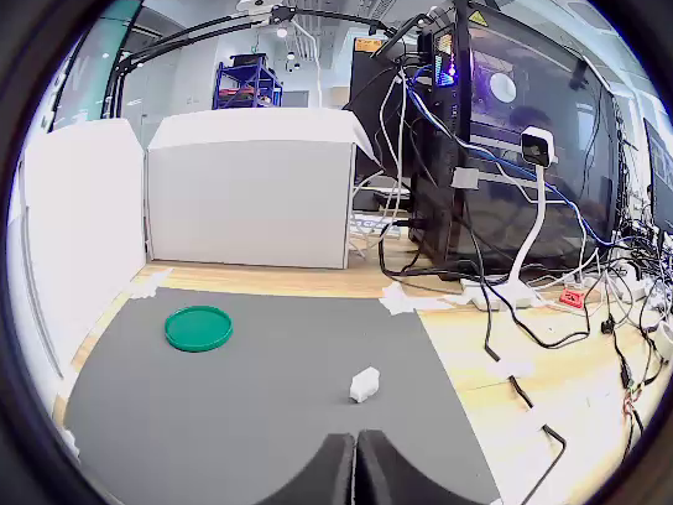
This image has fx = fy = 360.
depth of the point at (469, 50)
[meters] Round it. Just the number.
0.40
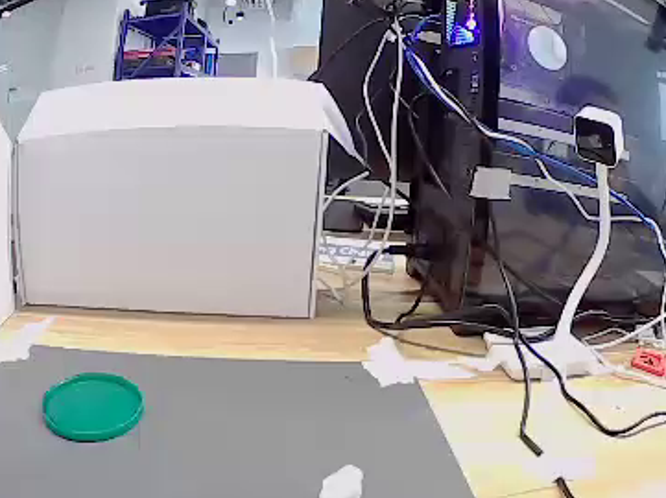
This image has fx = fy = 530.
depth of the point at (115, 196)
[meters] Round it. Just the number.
0.48
